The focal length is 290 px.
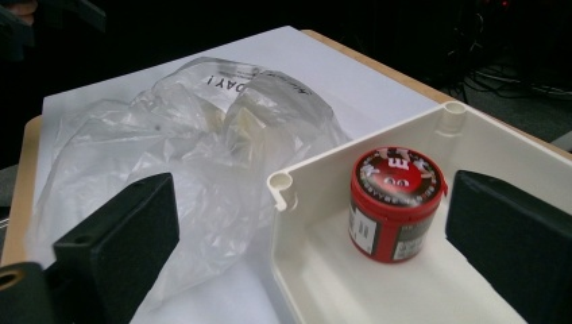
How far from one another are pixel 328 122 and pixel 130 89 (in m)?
0.39

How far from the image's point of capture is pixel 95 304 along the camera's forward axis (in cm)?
5.8

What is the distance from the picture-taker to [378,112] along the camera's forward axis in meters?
0.40

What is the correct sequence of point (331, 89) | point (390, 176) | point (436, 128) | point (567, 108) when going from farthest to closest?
point (567, 108)
point (331, 89)
point (436, 128)
point (390, 176)

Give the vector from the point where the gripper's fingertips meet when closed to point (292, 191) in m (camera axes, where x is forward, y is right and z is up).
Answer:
(0.106, -0.004, -0.015)

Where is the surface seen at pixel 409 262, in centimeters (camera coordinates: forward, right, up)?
(24.3, 10.3, -8.4)

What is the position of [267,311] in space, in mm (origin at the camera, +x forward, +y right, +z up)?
(226, -14, -115)

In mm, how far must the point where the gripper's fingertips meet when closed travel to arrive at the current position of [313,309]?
151

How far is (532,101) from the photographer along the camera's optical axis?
1471 mm

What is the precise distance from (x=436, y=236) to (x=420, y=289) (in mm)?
53

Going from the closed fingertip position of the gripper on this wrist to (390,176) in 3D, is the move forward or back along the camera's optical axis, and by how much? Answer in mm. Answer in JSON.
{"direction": "forward", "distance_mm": 100}

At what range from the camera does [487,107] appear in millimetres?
1472

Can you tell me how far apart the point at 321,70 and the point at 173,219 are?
0.45 m

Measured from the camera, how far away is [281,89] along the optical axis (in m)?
0.29

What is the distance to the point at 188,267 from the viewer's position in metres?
0.26

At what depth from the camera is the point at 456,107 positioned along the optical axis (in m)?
0.26

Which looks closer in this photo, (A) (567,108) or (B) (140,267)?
(B) (140,267)

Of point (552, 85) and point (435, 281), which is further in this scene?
point (552, 85)

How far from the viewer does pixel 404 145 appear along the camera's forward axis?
0.27m

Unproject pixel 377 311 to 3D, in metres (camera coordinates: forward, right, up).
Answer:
(0.219, 0.069, -0.112)

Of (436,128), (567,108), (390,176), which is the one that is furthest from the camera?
(567,108)

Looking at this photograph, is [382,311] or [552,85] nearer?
[382,311]

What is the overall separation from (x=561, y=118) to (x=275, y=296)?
5.744ft

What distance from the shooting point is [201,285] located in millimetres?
245

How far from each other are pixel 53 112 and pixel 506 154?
0.61 meters

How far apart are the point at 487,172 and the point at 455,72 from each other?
162.7 cm

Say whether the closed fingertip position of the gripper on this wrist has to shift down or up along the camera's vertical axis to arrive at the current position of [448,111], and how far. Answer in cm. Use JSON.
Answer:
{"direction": "up", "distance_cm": 5.1}
